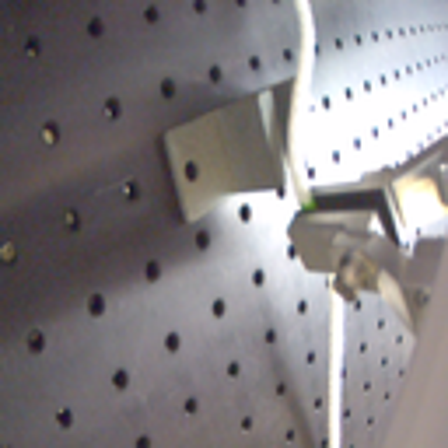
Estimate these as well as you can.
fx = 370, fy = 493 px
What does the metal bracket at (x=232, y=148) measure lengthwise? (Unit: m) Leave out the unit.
0.045
